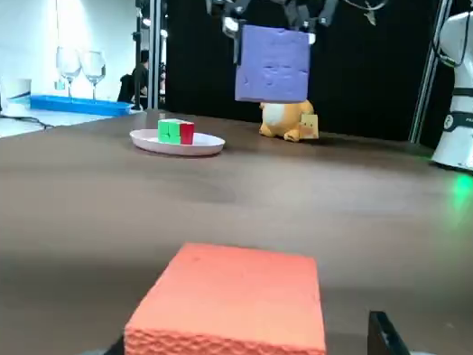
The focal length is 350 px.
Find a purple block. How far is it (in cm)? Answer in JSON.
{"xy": [275, 53], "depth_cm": 34.1}
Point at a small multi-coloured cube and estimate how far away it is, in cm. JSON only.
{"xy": [177, 132], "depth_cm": 66.2}
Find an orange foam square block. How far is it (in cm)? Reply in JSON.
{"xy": [225, 337], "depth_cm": 10.3}
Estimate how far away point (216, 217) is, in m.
0.367
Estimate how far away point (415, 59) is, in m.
1.487
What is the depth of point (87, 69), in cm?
125.4
